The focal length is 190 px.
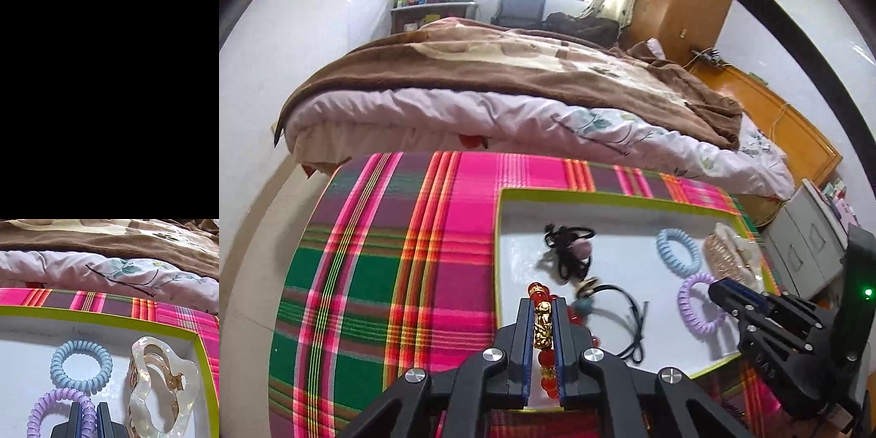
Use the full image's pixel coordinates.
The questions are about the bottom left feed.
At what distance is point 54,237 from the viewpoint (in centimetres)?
63.5

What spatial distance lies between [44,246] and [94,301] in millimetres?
418

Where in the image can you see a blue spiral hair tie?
(80, 366)

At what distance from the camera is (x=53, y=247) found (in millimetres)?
547

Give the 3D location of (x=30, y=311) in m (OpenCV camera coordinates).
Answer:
(-0.076, -0.018, 0.177)

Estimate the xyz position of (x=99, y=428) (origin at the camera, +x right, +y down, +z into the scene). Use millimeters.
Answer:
(-5, 53, 93)

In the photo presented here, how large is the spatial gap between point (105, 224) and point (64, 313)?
34.30 inches

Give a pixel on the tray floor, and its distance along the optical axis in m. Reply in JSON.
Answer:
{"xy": [14, 369], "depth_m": 0.155}

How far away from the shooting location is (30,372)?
6.10 inches

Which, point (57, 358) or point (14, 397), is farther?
point (57, 358)

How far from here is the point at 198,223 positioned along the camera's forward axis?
6.565ft

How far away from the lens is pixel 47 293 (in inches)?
10.10

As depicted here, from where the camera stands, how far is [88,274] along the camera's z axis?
492 millimetres

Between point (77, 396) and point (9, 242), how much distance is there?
0.63 m

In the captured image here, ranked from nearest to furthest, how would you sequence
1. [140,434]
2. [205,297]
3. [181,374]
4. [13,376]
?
1. [140,434]
2. [181,374]
3. [13,376]
4. [205,297]

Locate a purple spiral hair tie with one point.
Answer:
(54,409)

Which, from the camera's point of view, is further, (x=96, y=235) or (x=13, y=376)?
(x=96, y=235)

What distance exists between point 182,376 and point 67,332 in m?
0.11

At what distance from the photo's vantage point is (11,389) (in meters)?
0.14

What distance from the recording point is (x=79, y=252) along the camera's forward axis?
546mm
